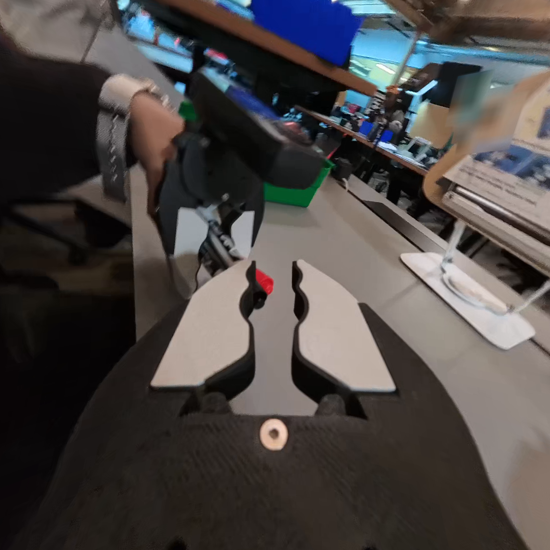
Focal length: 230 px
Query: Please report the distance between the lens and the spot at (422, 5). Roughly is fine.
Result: 490 centimeters.
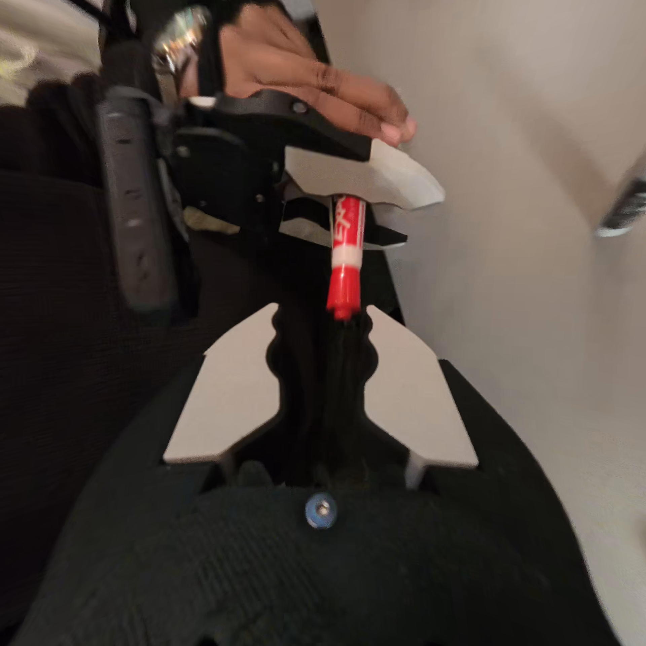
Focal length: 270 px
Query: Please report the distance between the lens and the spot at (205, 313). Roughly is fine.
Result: 26 centimeters.
